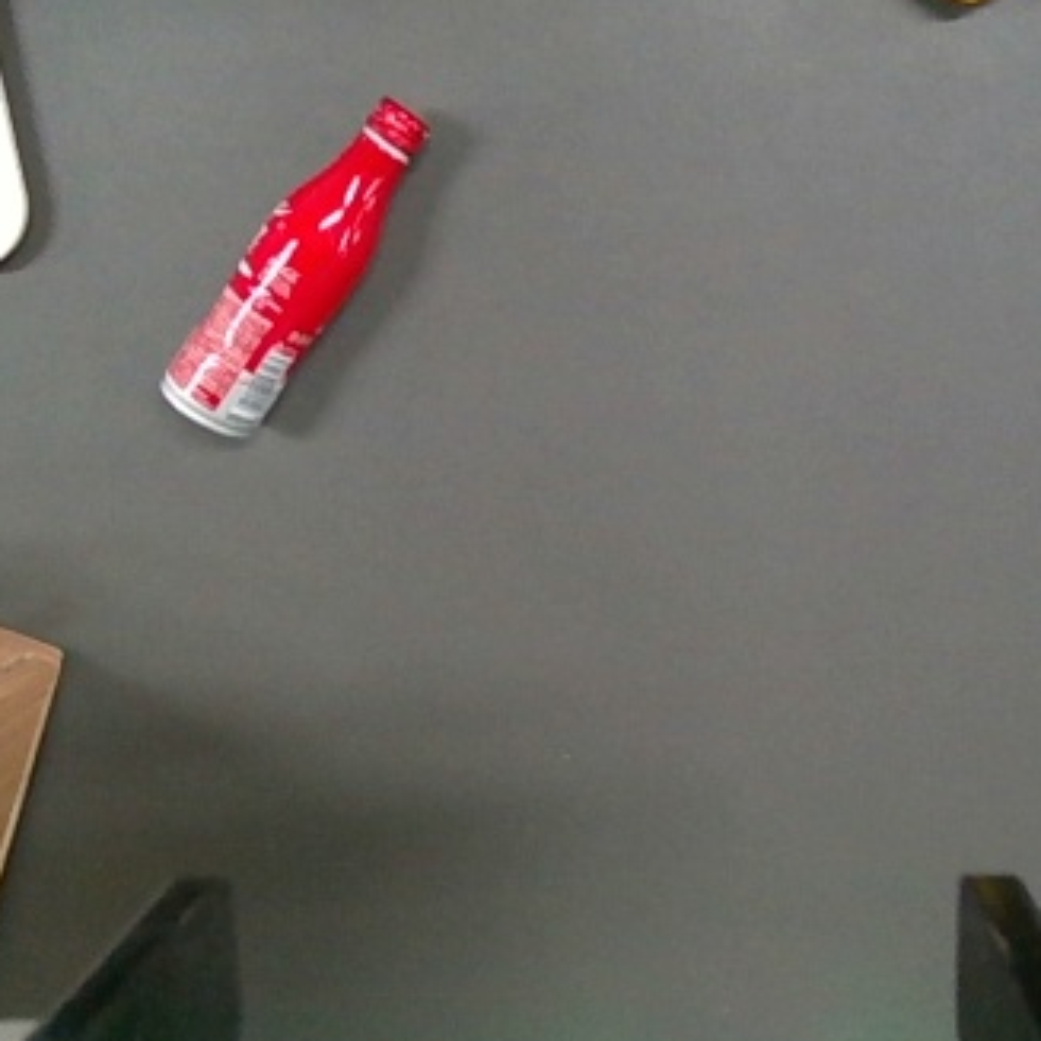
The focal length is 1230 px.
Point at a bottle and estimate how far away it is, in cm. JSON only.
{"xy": [310, 253], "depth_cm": 60.4}
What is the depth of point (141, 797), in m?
0.698
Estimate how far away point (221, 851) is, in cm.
70.4
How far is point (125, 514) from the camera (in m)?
0.670
